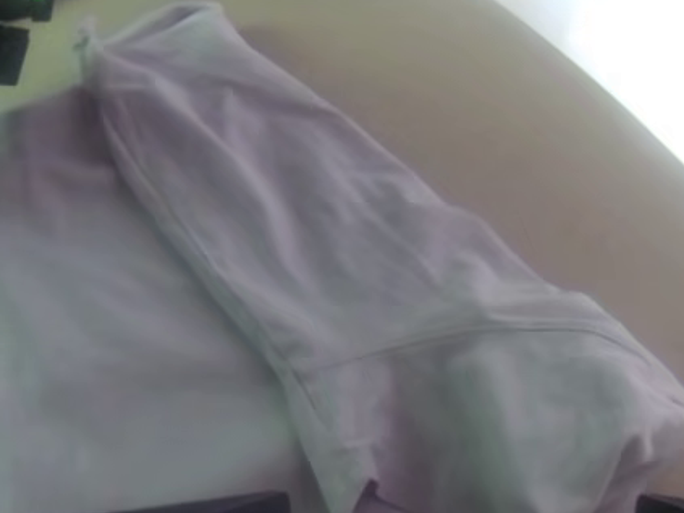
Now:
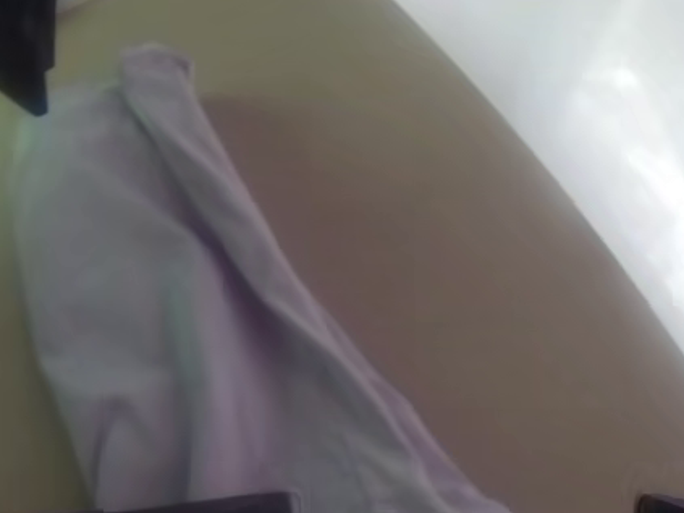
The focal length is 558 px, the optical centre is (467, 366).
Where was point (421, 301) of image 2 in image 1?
[484, 156]
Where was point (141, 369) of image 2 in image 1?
[238, 223]
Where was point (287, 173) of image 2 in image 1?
[347, 71]
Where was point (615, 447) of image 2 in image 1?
[670, 266]
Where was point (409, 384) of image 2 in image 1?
[485, 217]
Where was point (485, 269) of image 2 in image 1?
[534, 132]
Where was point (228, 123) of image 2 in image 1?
[285, 39]
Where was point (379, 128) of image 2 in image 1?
[421, 35]
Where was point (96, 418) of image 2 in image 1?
[196, 266]
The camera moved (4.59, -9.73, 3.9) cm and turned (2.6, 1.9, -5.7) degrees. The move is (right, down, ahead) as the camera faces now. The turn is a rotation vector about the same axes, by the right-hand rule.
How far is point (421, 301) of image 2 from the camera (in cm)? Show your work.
Match in image 1: (484, 156)
Lens distortion: too large to triangulate
Estimated depth ≈ 37.4 cm
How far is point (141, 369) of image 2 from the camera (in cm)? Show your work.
Match in image 1: (238, 223)
Lens distortion: too large to triangulate
Estimated depth ≈ 30.0 cm
